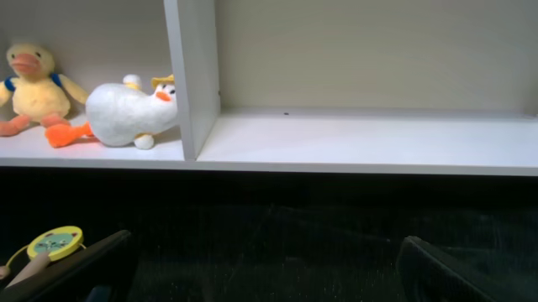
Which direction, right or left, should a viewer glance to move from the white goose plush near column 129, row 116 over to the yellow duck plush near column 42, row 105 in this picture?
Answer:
Left
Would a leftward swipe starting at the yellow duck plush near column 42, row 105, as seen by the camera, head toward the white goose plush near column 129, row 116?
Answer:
No
